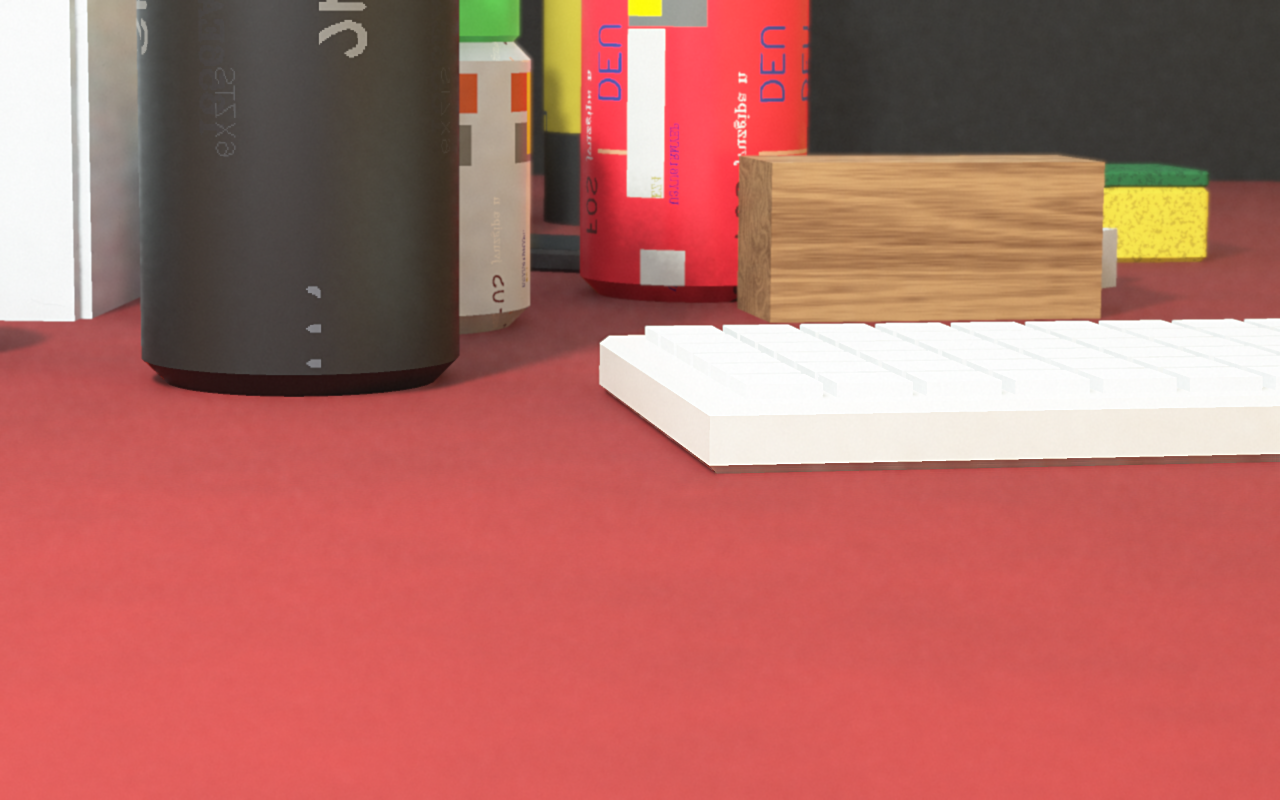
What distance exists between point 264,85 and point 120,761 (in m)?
0.346

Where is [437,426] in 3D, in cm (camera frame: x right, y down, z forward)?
(-4.5, 0.6, 65.2)

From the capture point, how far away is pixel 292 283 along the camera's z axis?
69.0cm

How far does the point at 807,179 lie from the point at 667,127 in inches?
2.65

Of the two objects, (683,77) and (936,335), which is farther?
(683,77)

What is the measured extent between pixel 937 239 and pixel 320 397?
252mm

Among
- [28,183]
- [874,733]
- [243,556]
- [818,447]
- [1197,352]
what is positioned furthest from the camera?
[28,183]

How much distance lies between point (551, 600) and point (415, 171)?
0.849 feet

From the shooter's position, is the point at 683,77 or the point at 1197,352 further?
the point at 683,77

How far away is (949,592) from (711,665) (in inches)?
2.64

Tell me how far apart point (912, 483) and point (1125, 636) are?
0.471 feet

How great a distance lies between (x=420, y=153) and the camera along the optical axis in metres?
0.702

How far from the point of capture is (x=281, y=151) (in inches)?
27.01

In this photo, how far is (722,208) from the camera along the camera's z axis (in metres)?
0.925

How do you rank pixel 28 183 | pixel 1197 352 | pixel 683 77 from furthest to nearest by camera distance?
pixel 683 77, pixel 28 183, pixel 1197 352

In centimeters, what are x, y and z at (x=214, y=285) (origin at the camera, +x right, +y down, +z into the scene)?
(-10.1, -2.7, 69.4)

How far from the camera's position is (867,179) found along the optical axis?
876 millimetres

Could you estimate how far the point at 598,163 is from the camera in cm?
93.9

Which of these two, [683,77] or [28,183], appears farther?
[683,77]

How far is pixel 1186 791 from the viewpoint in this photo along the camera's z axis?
35.0 centimetres

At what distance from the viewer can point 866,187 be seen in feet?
2.875

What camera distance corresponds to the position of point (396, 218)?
2.290ft

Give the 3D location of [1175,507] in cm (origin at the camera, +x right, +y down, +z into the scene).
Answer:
(10.1, 2.0, 55.2)
